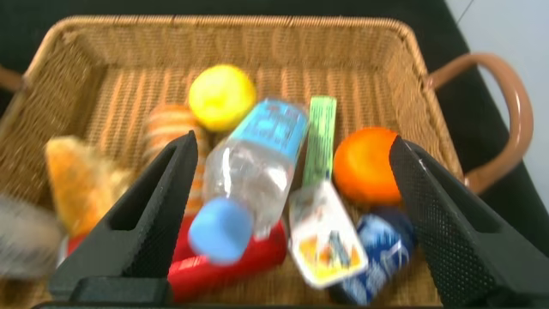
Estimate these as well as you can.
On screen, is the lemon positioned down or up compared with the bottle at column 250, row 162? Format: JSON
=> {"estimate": "up"}
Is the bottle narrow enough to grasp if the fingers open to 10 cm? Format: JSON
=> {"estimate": true}
